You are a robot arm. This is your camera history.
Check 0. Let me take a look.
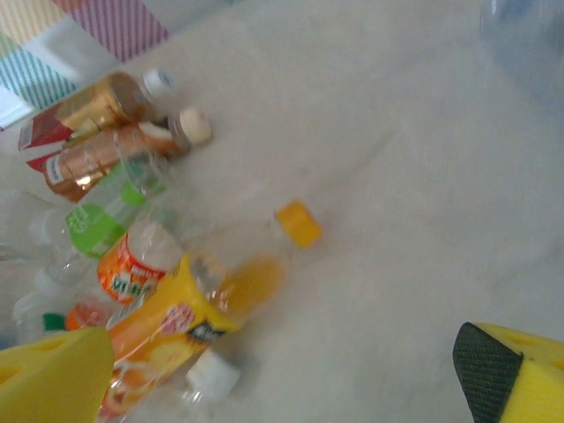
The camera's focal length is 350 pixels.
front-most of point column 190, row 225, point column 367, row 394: point column 367, row 394
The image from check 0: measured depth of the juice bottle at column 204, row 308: 8.3 inches
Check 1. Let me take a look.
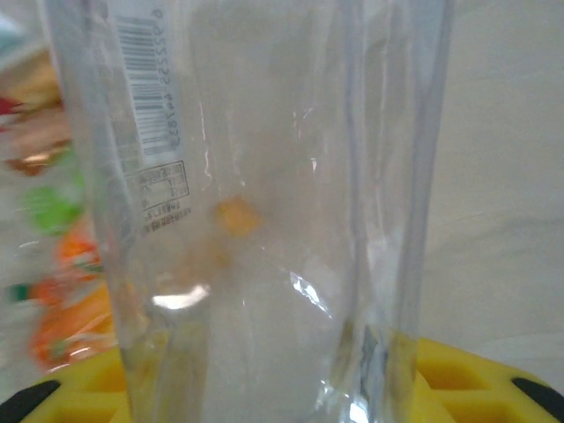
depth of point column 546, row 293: 8.1 inches
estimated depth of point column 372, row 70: 10.7 inches
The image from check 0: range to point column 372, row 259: 9.2 inches
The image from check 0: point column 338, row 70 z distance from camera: 11.9 inches
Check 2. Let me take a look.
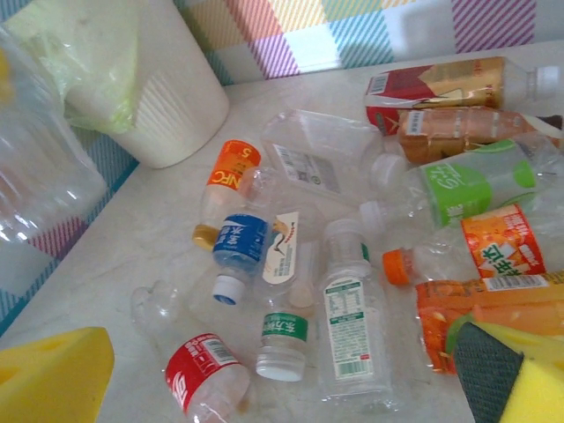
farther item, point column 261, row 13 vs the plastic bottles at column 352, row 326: point column 261, row 13
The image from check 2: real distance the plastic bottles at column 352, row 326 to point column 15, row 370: 8.6 inches
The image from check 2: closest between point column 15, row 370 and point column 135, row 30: point column 15, row 370
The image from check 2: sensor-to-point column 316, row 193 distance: 16.8 inches
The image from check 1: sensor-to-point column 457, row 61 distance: 9.8 inches
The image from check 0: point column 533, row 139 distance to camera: 8.5 inches
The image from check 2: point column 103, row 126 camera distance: 22.1 inches
